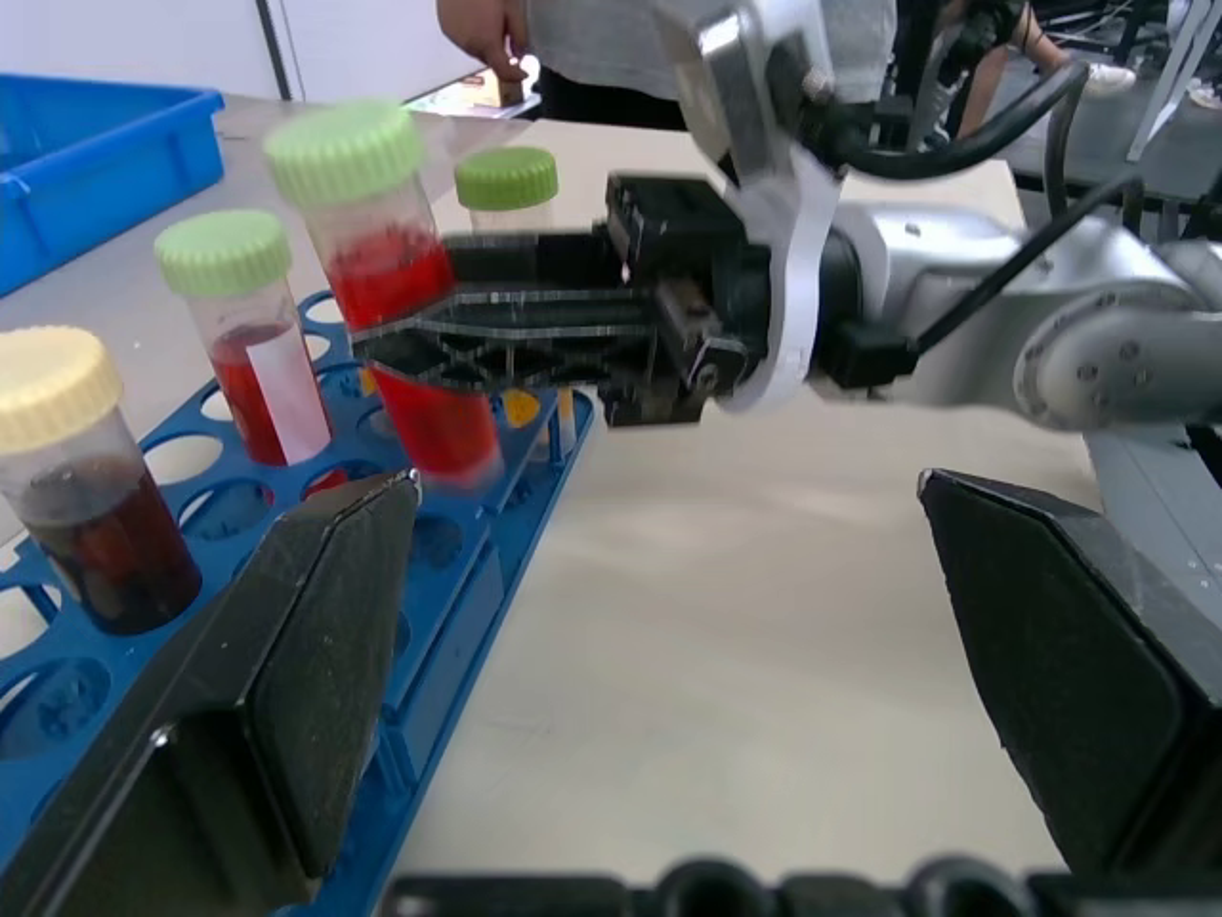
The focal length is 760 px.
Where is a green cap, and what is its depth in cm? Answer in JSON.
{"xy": [340, 153], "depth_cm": 16.5}
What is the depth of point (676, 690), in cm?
22.9
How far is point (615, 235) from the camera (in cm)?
21.3
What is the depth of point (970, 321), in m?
0.211
